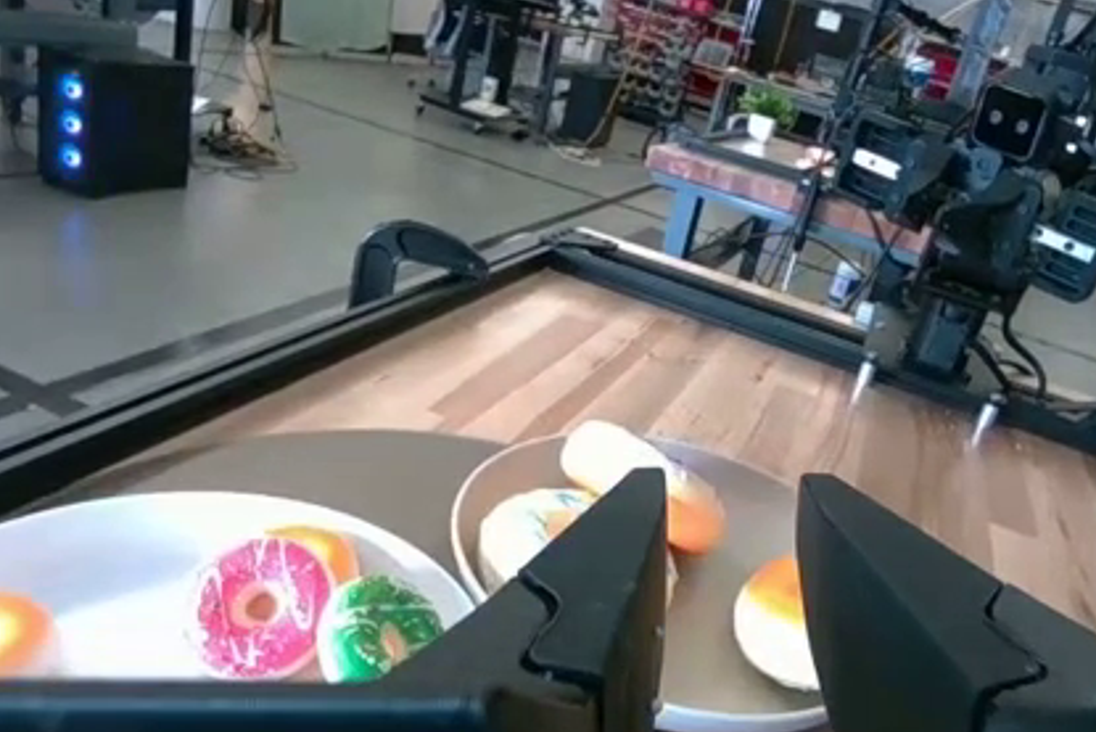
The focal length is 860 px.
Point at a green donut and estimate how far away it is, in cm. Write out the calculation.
Position in the image: (381, 622)
Edges: (320, 661), (414, 593)
Apparent size = sqrt((414 - 320)^2 + (661 - 593)^2) = 116 px
Real size ≈ 3.6 cm
Distance = focal length * real size / apparent size = 860 * 3.6 / 116 = 26.7 cm
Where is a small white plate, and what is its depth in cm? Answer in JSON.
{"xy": [99, 556], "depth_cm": 30.8}
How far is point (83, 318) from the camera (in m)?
2.483
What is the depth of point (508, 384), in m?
0.573
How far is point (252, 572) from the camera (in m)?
0.289
